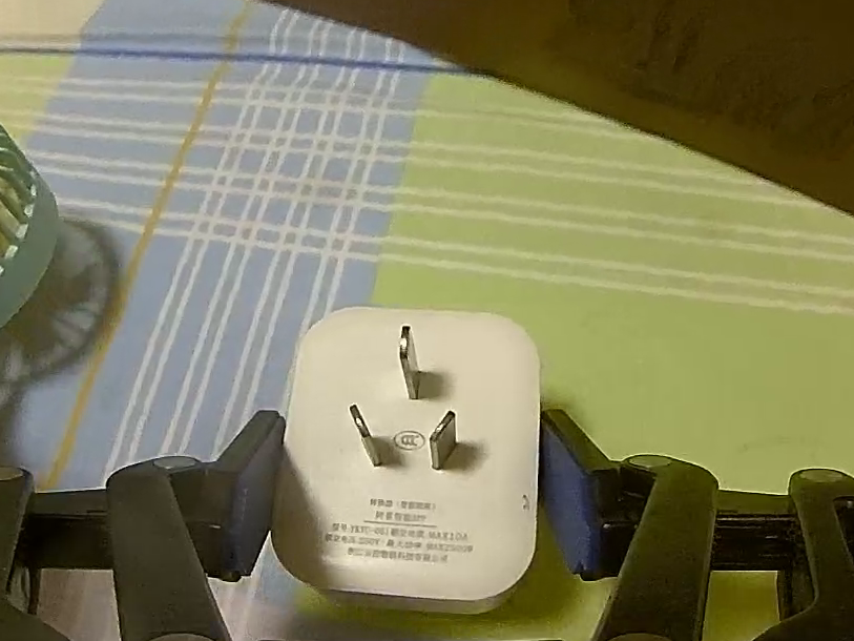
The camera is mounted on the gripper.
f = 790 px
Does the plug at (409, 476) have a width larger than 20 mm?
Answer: Yes
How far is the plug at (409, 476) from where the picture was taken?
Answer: Approx. 125 mm
